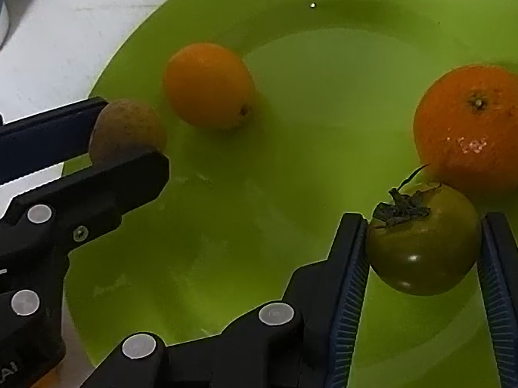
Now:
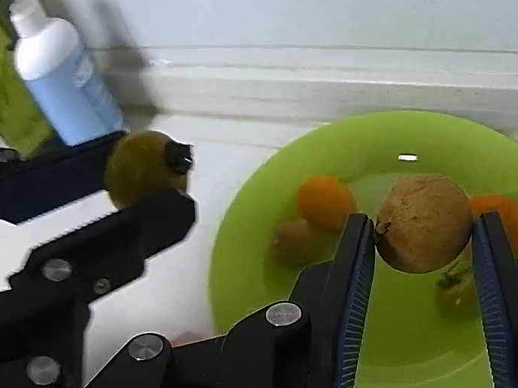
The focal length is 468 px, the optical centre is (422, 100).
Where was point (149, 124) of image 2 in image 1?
[31, 0]
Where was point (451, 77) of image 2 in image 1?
out of view
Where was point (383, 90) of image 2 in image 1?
out of view
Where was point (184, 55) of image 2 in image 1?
out of view
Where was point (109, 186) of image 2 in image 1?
on the gripper
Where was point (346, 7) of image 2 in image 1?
out of view
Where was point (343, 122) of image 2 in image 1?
out of view
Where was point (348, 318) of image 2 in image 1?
on the gripper
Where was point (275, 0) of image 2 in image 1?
out of view
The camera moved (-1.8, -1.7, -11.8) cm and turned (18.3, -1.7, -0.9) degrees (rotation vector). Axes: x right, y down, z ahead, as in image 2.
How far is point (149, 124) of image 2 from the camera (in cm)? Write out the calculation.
Match in image 1: (31, 0)
Lens distortion: too large to triangulate
Depth: about 37.5 cm
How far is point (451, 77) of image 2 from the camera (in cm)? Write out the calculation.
Match in image 1: out of view, so can't triangulate
Depth: about 32.0 cm
